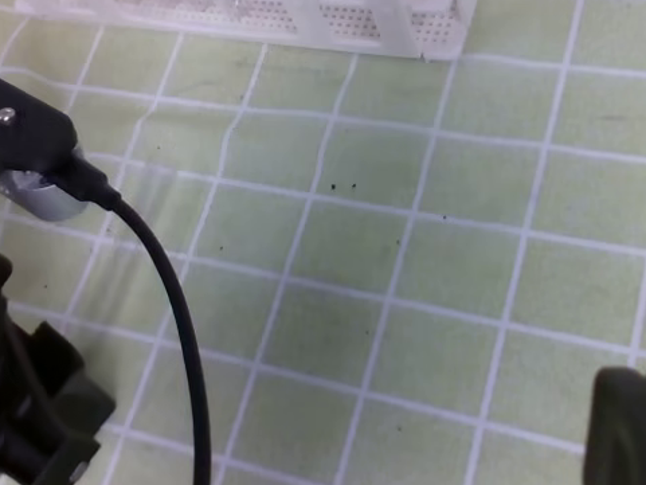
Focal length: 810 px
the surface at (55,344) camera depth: 33 centimetres
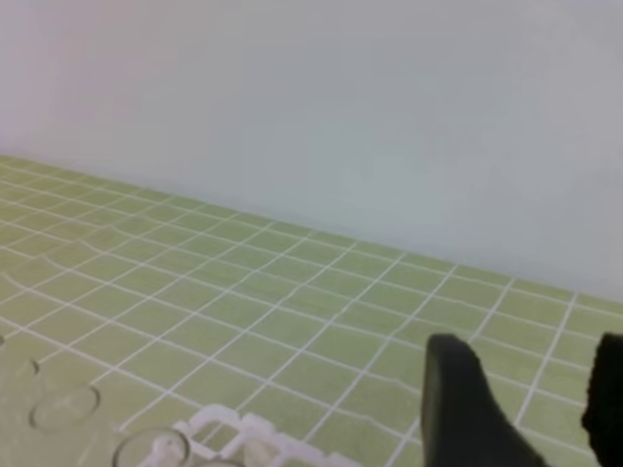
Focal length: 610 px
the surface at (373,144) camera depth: 55 centimetres
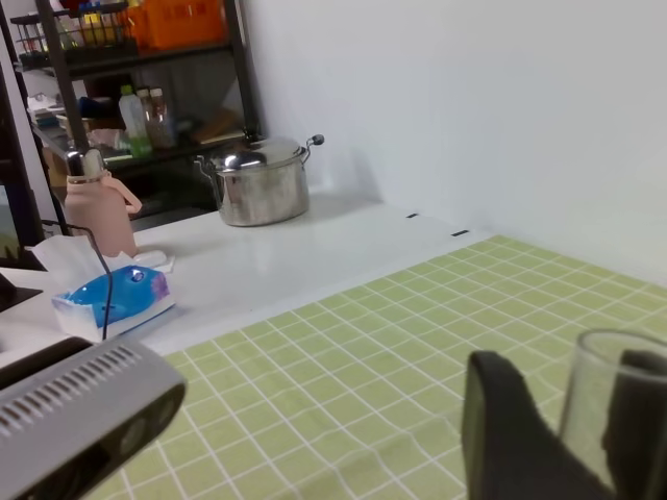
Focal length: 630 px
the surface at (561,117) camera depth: 88 centimetres
